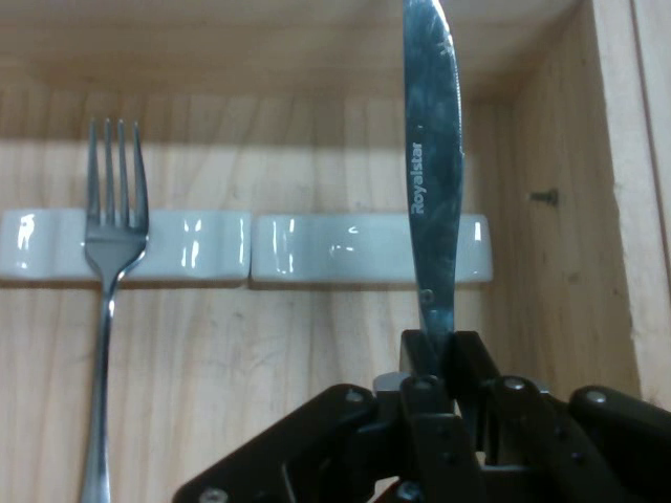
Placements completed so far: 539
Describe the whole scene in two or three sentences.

The view looks into a pale wooden box or drawer with two shiny white rests placed end to end. A metal fork lies over the left one, and a black gripper holds a metal knife over the right one. A screw sticks out of the wooden side on the right.

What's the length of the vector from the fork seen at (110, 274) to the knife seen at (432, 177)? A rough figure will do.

0.17 m

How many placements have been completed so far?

539 placements

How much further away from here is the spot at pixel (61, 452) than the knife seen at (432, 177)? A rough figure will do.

0.10 m

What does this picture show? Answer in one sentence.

A black gripper holds a table knife above a wooden box, where a fork lies across one of two glossy white rests.

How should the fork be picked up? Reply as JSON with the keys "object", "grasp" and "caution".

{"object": "fork", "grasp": "close the fingers across the narrow handle, away from the tines", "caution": "lift gently so the white piece under it is not knocked"}

